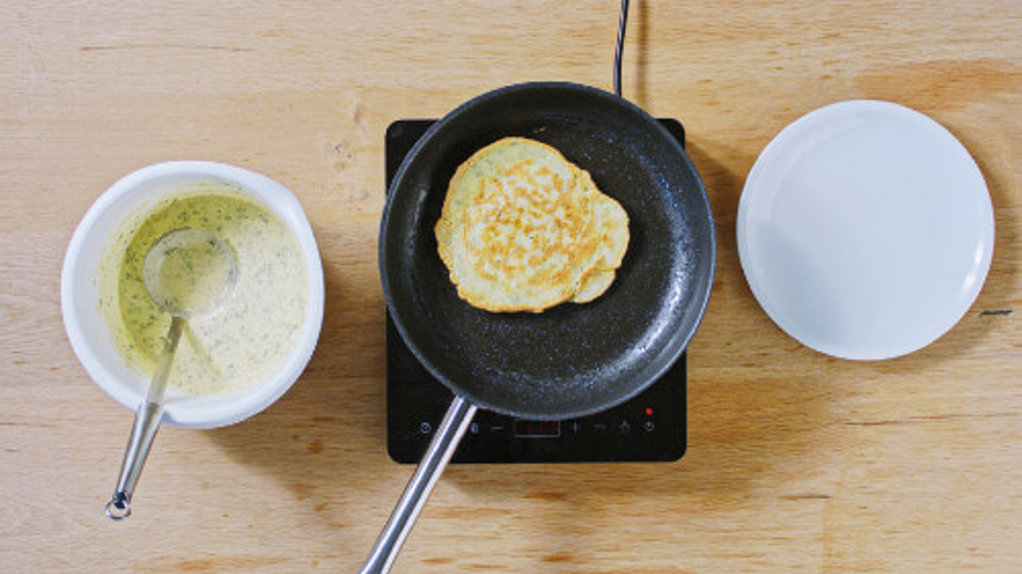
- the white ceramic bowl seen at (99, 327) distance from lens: 83.0 centimeters.
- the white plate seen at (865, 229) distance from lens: 93.1 centimeters.
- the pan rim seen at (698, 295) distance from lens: 88.6 centimeters.
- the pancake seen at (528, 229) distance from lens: 90.9 centimeters.
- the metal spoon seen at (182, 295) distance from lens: 87.4 centimeters.
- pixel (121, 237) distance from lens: 84.8 centimeters.
